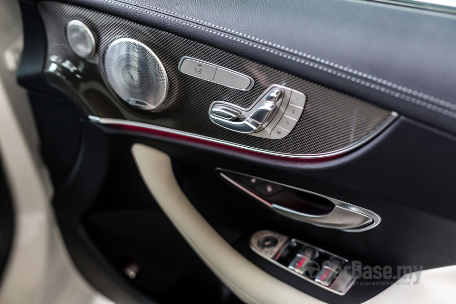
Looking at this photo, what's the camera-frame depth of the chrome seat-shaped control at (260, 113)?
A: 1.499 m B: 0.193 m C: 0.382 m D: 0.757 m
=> D
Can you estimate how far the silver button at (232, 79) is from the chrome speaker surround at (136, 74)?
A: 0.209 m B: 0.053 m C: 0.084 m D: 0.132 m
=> D
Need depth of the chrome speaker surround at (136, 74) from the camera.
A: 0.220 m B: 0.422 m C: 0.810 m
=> C
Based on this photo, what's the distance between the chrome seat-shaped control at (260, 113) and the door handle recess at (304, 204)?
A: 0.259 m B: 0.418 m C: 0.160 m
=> C
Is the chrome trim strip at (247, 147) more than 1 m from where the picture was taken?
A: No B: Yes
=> A
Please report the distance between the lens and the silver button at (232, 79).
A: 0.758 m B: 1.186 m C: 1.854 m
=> A
